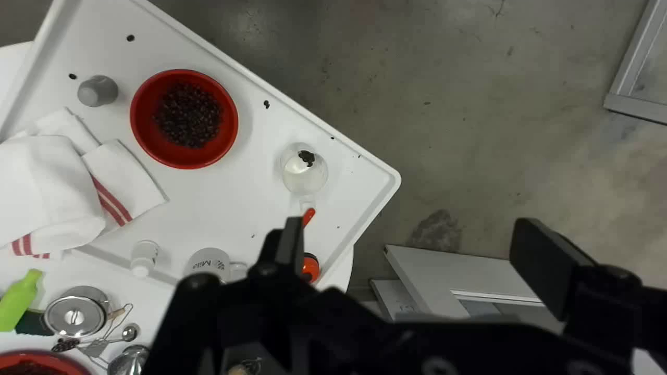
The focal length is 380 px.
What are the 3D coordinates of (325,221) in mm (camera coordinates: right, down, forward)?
(-16, 72, 804)

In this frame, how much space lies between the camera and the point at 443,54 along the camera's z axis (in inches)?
60.17

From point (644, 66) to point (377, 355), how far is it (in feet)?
7.136

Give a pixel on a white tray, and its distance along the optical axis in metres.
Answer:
[229, 208], 0.739 metres

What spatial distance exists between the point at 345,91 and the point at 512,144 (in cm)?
83.0

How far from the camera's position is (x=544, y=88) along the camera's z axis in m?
1.674

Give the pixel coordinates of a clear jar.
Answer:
(303, 180)

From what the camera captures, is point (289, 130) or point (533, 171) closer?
point (289, 130)

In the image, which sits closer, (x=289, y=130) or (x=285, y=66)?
(x=289, y=130)

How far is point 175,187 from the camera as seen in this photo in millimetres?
695

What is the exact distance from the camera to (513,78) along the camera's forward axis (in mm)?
1629

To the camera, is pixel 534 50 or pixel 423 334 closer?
pixel 423 334

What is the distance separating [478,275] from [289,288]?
5.720 feet

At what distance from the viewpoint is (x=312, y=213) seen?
0.775 m

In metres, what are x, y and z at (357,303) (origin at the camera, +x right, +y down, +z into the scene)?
(0.006, 0.029, 0.095)

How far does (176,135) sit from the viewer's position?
65.1cm

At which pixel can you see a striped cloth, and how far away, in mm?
[46, 183], 585 mm

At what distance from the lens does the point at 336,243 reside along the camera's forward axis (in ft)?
2.731

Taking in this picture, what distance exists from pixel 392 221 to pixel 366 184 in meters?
1.019

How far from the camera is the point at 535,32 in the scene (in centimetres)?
157.1
